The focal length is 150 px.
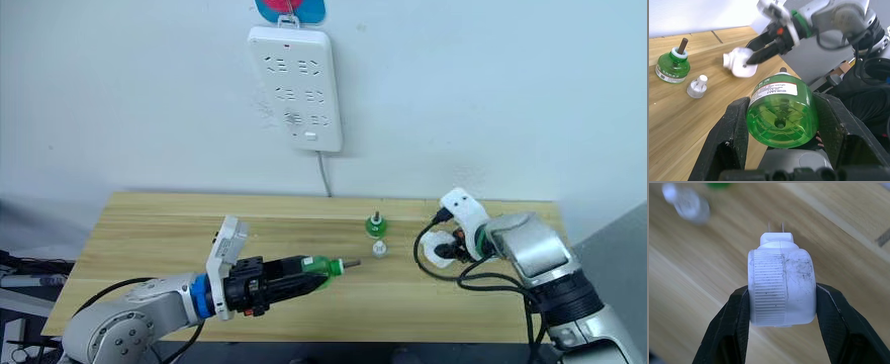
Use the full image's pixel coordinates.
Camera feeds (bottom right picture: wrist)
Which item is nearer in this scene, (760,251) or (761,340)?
(760,251)

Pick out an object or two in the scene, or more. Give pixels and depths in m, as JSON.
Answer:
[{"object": "heater", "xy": [781, 287], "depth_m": 0.086}]

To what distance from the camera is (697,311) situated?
174 mm

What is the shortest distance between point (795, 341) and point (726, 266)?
11.4 cm

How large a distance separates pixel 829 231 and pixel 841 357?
126 millimetres

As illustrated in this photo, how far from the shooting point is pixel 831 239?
154 millimetres

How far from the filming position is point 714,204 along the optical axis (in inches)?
6.52

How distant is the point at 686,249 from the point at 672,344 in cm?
11.6

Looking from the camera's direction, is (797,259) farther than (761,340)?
No

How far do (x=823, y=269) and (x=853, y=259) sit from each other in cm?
3.3

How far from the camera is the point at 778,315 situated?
8.9cm

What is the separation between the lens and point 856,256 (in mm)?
152

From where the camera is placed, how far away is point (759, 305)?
0.282 ft

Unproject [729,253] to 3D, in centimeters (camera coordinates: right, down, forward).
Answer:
(-4.6, -2.3, 16.6)

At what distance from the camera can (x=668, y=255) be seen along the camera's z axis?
174 millimetres

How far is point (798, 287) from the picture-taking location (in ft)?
0.282

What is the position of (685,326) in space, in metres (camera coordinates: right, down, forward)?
(-0.102, 0.064, 0.175)
